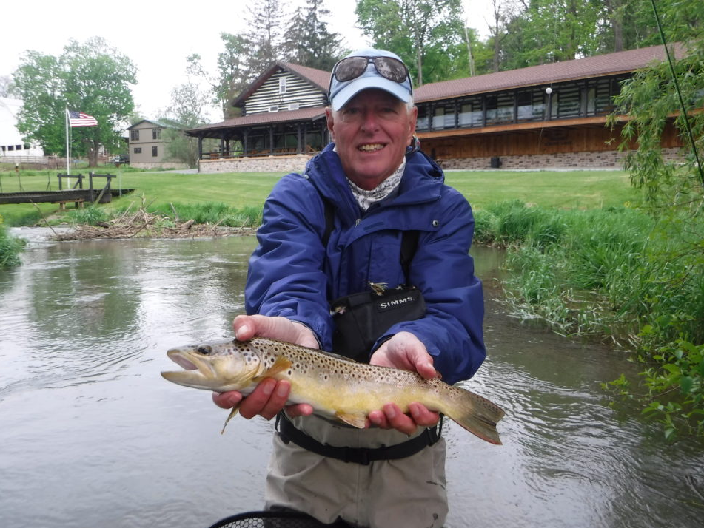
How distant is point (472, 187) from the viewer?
2529cm

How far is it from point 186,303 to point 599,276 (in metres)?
6.34

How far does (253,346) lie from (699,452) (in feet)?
12.2

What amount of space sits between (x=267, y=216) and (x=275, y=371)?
81 cm

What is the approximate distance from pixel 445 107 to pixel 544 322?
1372 inches

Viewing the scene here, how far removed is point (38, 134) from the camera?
228 ft

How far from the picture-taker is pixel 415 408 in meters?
2.17

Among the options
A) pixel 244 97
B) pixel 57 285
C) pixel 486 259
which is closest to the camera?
pixel 57 285

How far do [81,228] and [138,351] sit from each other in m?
15.6

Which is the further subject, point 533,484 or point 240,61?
point 240,61

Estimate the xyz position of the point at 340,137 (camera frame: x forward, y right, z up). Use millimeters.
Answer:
(2607, -55, 591)

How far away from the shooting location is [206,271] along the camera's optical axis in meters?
12.0

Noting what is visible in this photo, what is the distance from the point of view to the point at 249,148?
49.3 meters

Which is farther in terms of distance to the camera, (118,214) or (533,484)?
(118,214)

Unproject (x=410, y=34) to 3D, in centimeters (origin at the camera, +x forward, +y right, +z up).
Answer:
(5951, 621, 2438)

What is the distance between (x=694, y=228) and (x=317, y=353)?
4.37 metres

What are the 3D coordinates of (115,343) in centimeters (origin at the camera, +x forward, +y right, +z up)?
(673, -285, -96)

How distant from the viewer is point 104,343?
672 centimetres

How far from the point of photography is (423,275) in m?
2.49

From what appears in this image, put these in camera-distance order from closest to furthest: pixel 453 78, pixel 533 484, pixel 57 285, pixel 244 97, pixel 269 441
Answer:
pixel 533 484 → pixel 269 441 → pixel 57 285 → pixel 244 97 → pixel 453 78

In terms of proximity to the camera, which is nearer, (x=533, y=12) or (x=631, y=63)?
(x=631, y=63)

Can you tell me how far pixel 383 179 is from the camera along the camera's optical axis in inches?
103

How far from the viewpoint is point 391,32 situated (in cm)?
5951
